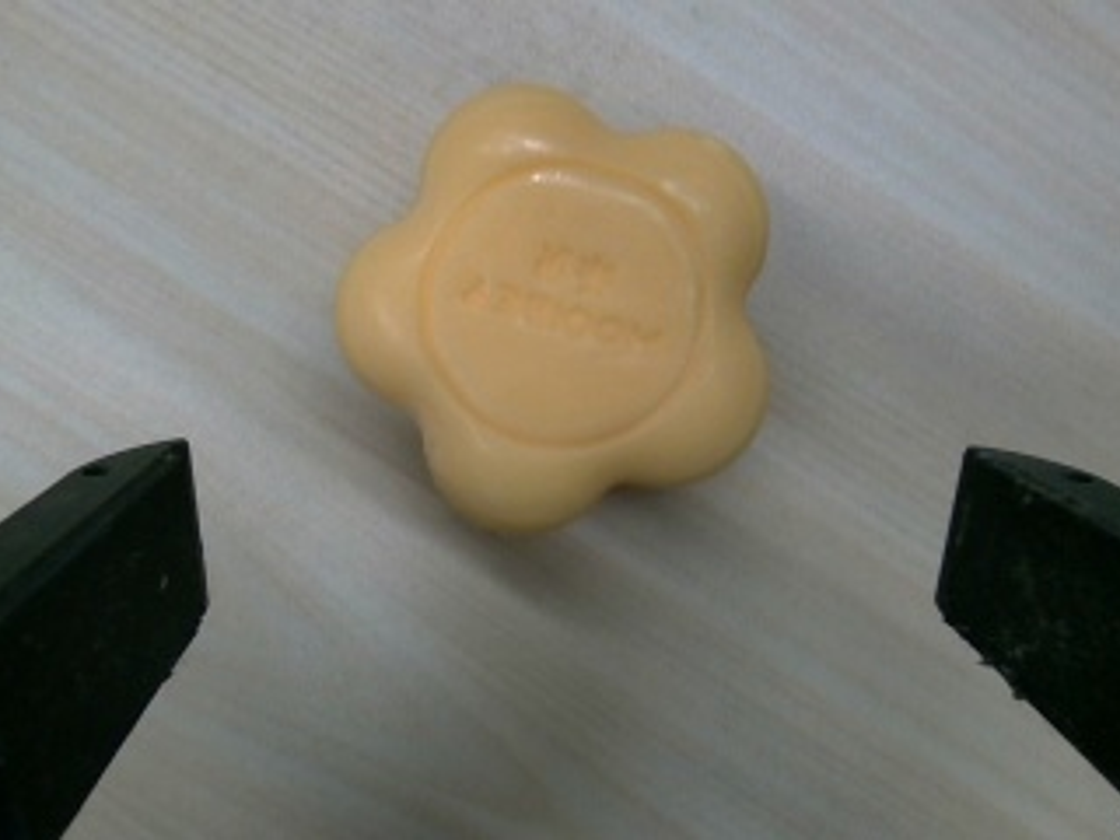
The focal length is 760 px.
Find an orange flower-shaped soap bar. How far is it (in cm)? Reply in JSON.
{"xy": [544, 306], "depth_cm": 10.6}
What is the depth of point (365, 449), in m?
0.147
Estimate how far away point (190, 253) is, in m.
0.146
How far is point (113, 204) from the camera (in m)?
0.146
